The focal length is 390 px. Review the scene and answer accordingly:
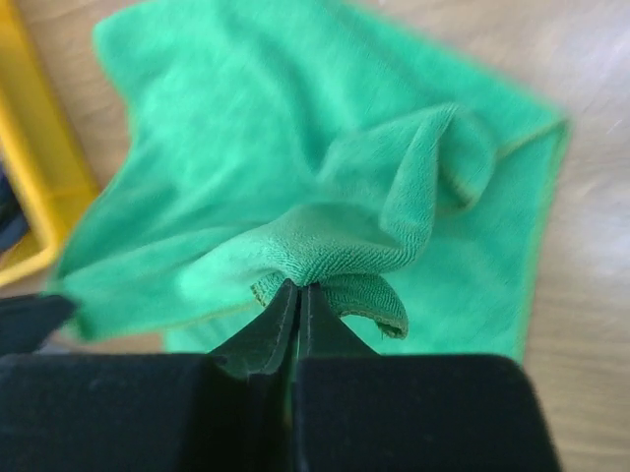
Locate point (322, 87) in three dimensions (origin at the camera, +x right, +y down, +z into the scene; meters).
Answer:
(0.003, -0.088, 0.225)

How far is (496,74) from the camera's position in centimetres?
19.2

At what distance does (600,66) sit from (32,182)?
358 millimetres

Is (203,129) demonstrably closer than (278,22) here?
No

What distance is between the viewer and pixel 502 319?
220 mm

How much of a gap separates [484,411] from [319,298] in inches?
3.62

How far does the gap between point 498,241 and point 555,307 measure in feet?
0.16

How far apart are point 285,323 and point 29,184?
279mm

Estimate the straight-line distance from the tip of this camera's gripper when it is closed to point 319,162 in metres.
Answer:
0.11

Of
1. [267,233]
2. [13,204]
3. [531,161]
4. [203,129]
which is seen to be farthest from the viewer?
[13,204]

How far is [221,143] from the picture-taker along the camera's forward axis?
0.866ft

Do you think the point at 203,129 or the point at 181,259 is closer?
the point at 181,259

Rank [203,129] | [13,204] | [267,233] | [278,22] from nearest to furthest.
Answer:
[267,233] < [278,22] < [203,129] < [13,204]

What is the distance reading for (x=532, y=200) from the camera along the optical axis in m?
0.20

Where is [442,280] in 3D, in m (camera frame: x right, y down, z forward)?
(0.073, 0.025, 0.226)

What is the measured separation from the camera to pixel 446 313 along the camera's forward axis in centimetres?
23.1

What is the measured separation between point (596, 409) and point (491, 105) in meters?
0.18

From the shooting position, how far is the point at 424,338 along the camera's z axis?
9.55 inches

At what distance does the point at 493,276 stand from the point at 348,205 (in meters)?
0.09

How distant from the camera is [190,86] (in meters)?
0.26

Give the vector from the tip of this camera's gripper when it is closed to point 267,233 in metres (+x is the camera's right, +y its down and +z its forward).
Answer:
(-0.015, -0.022, 0.013)

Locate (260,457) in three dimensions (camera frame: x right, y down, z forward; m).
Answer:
(-0.009, 0.036, 0.063)

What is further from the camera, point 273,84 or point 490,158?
point 273,84

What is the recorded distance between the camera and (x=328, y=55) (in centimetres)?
21.9

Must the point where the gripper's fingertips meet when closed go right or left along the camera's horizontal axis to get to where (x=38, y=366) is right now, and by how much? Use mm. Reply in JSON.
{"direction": "left", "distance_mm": 19}

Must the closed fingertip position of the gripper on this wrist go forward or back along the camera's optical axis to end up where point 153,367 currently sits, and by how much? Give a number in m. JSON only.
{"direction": "back", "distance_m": 0.115}

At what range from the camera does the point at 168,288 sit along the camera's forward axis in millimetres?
239
